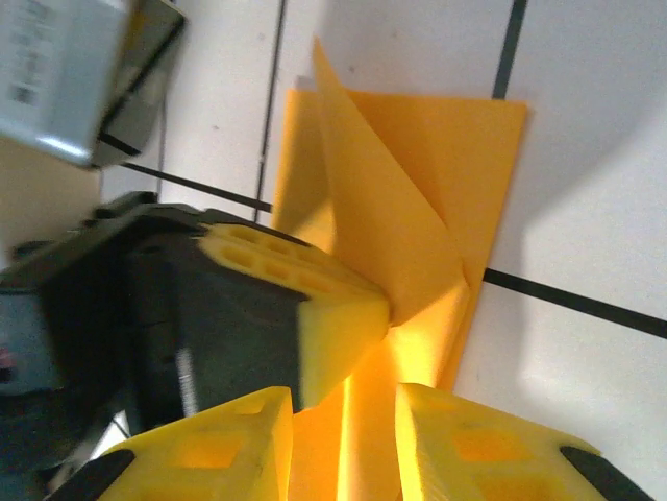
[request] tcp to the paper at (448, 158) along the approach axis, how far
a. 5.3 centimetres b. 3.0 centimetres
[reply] a.
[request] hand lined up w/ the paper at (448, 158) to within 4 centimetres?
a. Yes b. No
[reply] b.
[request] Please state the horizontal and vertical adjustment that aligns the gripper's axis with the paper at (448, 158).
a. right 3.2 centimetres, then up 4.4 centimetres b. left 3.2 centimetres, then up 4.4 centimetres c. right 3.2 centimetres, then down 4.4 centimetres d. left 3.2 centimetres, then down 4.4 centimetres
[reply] a.
